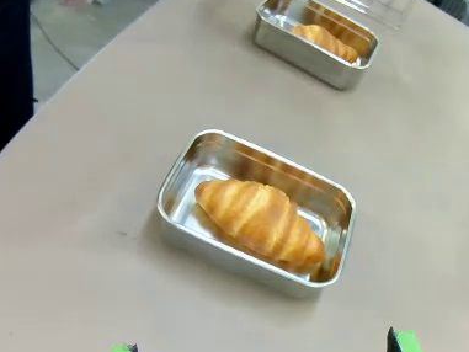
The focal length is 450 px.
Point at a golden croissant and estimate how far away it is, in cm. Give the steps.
Location: (252, 212)
Edges: (222, 180), (311, 270)
Span in the image = √((311 - 222)² + (270 - 180)²) = 127 px
Actual span ≈ 13.1 cm
Depth = focal length × actual span / span in the image = 450 × 13.1 / 127 = 46.4 cm
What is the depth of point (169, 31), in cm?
61.3
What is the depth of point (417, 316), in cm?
48.1
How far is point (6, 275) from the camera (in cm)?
37.3
